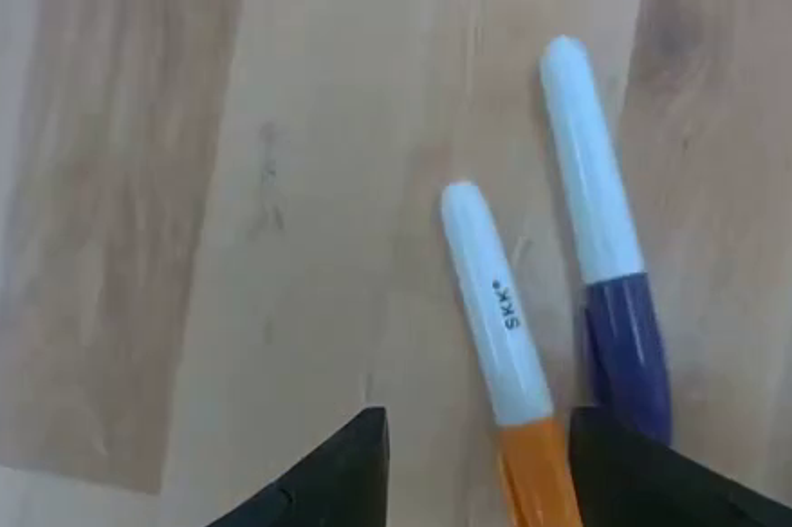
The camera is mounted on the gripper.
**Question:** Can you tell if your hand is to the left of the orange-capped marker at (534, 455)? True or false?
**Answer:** True.

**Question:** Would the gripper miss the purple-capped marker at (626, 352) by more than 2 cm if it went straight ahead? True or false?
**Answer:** True.

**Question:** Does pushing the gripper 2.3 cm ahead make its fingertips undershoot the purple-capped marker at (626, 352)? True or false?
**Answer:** False.

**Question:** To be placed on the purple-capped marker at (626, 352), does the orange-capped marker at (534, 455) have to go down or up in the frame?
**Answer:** Up.

